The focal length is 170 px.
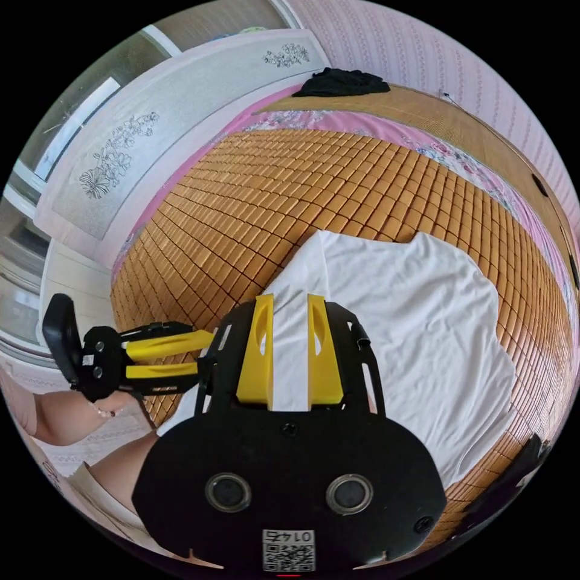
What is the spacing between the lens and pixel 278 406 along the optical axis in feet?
0.54

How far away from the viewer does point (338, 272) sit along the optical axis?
19.4 cm

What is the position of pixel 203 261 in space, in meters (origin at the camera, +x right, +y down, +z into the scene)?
(-0.147, -0.058, 0.267)

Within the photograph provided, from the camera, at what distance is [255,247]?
0.785 feet

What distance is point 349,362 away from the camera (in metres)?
0.07

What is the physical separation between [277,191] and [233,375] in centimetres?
29.3

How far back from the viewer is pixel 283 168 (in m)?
0.28

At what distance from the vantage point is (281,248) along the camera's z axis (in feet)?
0.74

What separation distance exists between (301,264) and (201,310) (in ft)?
0.54

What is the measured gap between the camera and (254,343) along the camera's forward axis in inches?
3.13

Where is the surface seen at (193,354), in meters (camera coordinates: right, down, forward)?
(-0.146, 0.090, 0.225)

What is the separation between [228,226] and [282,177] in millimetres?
138

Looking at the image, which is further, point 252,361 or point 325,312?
point 325,312

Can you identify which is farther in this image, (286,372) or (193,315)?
(193,315)

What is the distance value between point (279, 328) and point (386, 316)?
12.0 cm

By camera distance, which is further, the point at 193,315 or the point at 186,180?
the point at 186,180

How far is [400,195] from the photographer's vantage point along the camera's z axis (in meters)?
0.20

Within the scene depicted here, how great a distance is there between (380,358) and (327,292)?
0.09 m

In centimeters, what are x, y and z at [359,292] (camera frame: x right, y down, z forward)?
(7.9, -0.3, 18.0)

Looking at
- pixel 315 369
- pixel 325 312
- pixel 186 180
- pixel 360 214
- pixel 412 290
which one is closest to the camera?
pixel 315 369

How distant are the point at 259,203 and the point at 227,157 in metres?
0.30

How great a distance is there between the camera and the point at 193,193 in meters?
0.37

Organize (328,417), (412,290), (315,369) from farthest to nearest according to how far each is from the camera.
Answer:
(412,290), (315,369), (328,417)
